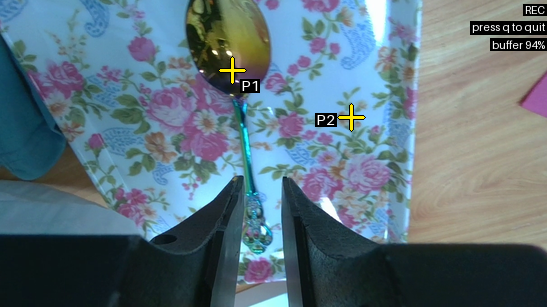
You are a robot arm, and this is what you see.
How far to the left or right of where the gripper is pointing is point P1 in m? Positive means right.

-0.015

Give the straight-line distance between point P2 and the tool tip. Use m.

0.077

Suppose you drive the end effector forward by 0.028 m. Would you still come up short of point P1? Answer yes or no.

Yes.

